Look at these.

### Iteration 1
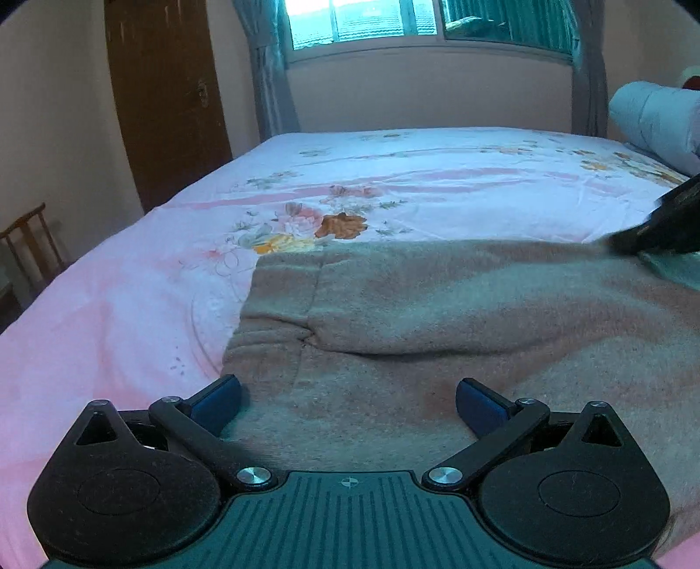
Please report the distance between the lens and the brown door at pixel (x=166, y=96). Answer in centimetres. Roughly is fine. 151
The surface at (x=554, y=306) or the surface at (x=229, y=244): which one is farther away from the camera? surface at (x=229, y=244)
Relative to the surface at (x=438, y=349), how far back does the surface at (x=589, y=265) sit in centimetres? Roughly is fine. 4

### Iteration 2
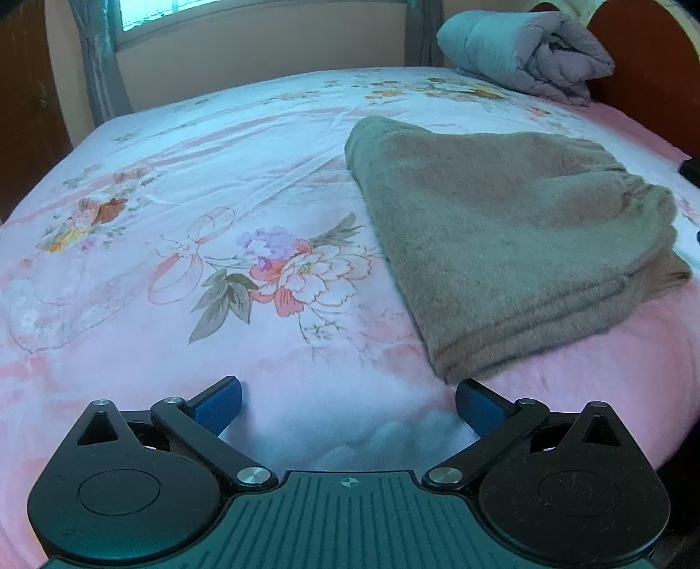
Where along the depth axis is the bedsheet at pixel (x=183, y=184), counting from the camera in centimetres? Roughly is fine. 36
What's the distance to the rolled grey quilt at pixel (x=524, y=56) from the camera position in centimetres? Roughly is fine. 69
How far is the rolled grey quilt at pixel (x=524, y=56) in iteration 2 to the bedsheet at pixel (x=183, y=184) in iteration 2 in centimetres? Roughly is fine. 101
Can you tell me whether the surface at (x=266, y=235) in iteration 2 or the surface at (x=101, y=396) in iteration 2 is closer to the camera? surface at (x=101, y=396) in iteration 2

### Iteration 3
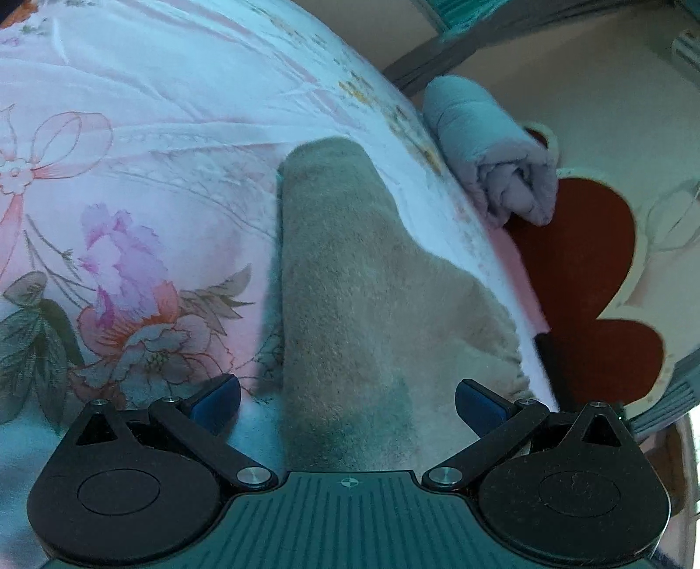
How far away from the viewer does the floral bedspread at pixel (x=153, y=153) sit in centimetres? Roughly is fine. 14
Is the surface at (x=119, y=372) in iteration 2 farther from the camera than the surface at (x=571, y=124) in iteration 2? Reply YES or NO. NO
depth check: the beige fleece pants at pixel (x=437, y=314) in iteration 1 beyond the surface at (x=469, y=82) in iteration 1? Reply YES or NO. NO
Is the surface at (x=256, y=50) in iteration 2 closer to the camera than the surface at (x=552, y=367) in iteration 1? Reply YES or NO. NO
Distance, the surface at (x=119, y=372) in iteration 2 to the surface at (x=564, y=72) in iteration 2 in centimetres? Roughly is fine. 132
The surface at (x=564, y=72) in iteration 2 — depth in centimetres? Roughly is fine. 72
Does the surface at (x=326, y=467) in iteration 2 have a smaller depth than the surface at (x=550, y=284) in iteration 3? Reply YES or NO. YES
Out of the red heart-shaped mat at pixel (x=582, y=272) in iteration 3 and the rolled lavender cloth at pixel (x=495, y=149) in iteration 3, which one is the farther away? red heart-shaped mat
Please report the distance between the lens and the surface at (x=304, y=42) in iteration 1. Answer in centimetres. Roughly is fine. 142
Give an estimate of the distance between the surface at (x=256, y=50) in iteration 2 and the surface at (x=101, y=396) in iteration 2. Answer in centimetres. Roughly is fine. 177
